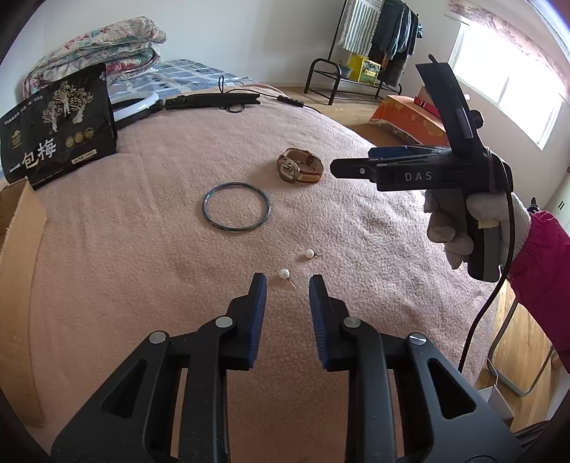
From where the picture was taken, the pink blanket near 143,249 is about 6.6 in away.
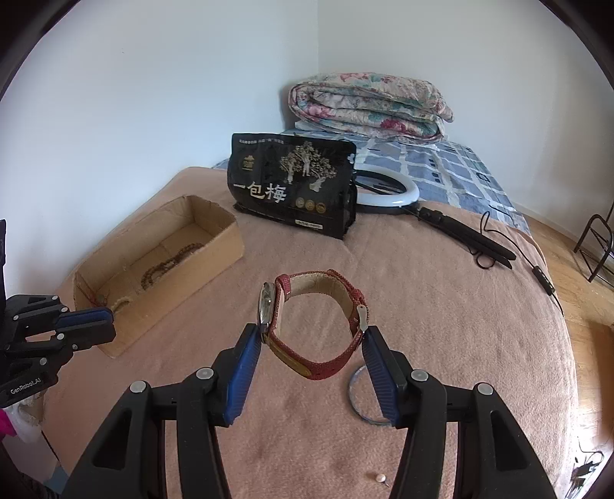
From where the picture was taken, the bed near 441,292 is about 11.4 in away.
